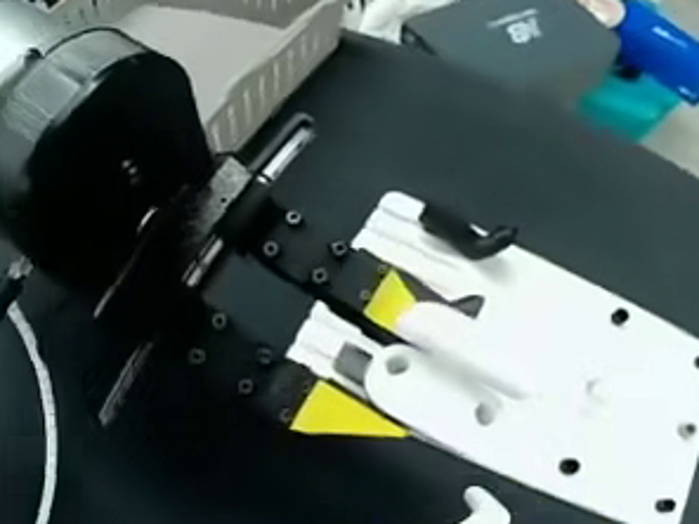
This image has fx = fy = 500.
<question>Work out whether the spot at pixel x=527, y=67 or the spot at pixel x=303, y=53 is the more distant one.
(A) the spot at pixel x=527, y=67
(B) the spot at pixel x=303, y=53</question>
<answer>A</answer>
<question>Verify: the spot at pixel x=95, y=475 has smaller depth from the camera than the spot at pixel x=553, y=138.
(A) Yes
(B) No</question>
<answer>A</answer>
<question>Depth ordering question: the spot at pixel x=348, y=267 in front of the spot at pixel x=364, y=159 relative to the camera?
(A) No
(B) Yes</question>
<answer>B</answer>
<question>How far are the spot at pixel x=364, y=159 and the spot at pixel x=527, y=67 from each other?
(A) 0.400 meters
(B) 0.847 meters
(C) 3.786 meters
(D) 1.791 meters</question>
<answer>A</answer>
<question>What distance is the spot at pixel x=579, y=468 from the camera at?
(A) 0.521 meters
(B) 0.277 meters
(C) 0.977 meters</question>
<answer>B</answer>
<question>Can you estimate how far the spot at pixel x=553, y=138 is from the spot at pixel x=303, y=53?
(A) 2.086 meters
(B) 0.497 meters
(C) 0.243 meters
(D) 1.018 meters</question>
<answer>C</answer>
